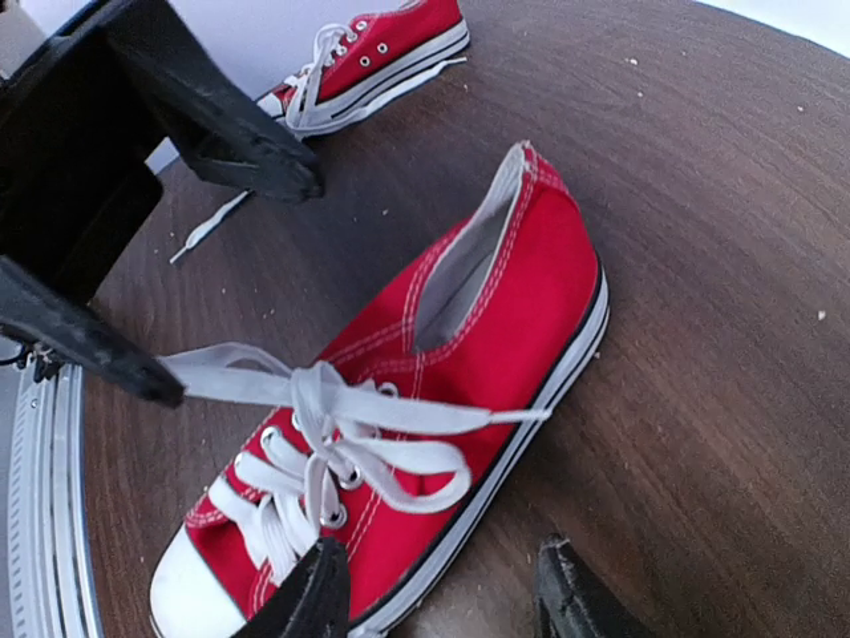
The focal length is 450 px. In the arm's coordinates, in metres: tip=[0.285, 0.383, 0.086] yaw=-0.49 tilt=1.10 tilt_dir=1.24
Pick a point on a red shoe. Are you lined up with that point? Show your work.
Red shoe: pixel (369, 60)
Spot straight below the gripper: (498, 577)
Offset right in the picture ≈ -0.059 m
Offset up in the picture ≈ 0.378 m
Picture right, in the arm's axes = (cos(yaw), sin(yaw)) = (cos(-0.49), sin(-0.49)) = (0.882, -0.471)
Picture up, in the arm's axes = (-sin(yaw), cos(yaw)) = (0.471, 0.882)
Move = offset right × picture right + offset up × picture up = -0.059 × (0.882, -0.471) + 0.378 × (0.471, 0.882) = (0.126, 0.361) m
Goal = tip + move = (0.285, 0.383) + (0.126, 0.361) = (0.411, 0.744) m
Distance to move = √(0.126² + 0.361²) = 0.382 m
Lined up (within 0.02 m)? 0.382 ≥ 0.02, so no
